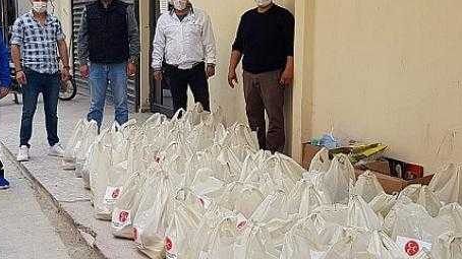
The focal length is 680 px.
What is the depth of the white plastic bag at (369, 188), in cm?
406.6
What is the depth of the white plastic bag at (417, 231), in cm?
339.6
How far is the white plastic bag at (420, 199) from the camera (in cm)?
376.0
